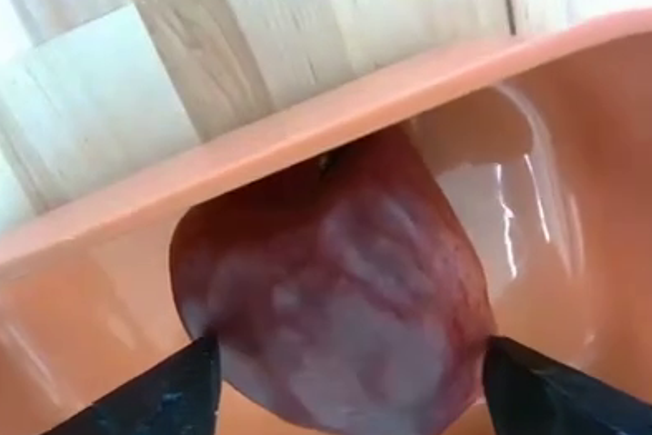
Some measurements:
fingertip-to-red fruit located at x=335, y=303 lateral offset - 0.6 cm left
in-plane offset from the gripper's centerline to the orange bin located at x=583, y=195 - 6.0 cm right and 2.6 cm up
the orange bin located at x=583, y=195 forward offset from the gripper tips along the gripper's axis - 4.4 cm
